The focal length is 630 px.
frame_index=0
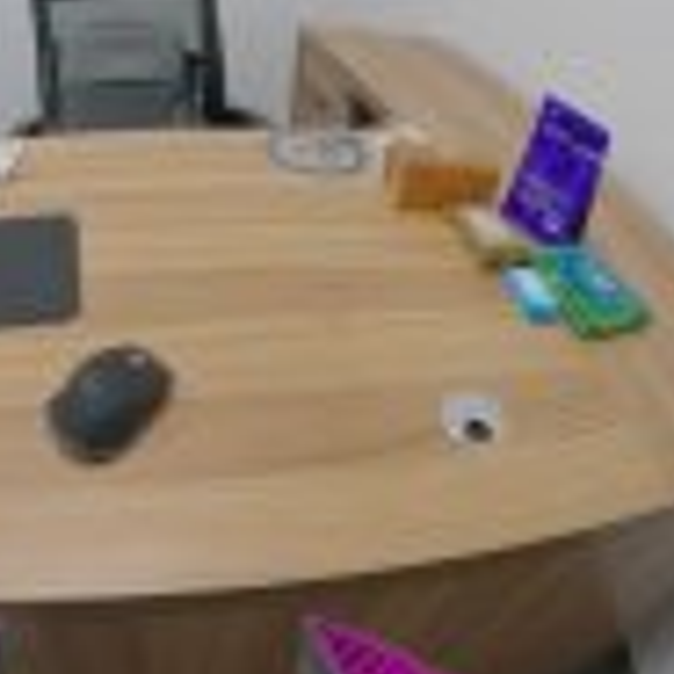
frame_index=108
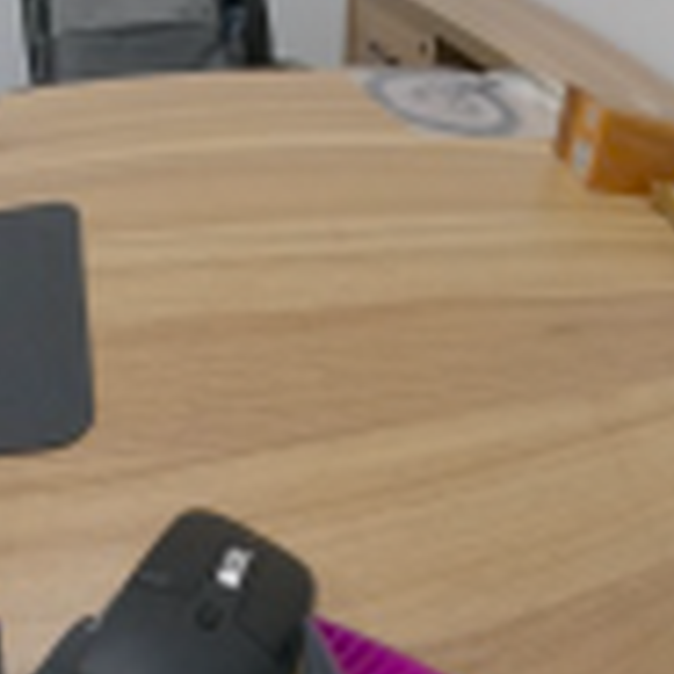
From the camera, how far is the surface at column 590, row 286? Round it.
About 16 in
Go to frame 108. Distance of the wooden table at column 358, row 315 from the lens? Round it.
About 13 in
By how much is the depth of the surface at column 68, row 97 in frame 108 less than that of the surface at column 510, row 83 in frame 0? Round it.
39 in
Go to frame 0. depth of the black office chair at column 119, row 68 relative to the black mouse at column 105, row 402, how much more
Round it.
About 29 in
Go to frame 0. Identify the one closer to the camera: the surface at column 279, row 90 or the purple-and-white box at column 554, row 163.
The purple-and-white box at column 554, row 163
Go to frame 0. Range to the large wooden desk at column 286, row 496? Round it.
About 19 in
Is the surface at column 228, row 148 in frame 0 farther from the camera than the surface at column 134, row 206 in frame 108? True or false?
True
